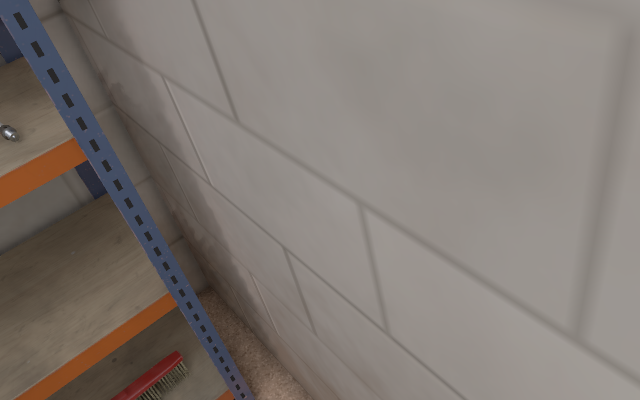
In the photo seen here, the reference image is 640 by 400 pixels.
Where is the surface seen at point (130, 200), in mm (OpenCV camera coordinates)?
(-298, 1, 864)

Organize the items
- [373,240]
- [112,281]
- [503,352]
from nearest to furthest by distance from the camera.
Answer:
[503,352], [373,240], [112,281]

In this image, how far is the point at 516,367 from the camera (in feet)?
1.401

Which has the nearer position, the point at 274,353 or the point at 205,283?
the point at 274,353

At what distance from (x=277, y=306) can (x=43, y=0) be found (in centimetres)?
71.8

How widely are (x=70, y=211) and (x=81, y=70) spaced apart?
0.322 m

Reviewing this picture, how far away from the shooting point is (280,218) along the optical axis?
0.695 metres

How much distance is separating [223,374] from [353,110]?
0.927 metres

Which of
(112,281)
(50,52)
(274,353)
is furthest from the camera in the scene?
(274,353)

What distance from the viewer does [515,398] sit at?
45.8 cm

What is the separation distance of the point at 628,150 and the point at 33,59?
689 mm

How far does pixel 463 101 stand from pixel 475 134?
2.1cm

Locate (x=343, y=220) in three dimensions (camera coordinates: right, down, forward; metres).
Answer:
(0.023, 0.020, 0.537)

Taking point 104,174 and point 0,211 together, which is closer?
point 104,174

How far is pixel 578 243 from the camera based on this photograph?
0.974 feet

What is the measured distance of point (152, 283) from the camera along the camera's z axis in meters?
1.020

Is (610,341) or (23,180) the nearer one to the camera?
(610,341)

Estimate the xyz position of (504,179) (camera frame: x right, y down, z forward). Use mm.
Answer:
(106, -12, 315)

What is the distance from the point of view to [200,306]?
1057mm

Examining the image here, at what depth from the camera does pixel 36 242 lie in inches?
46.60

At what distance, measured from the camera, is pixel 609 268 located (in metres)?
0.289

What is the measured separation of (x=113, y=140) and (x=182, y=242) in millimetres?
360

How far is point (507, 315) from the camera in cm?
39.5
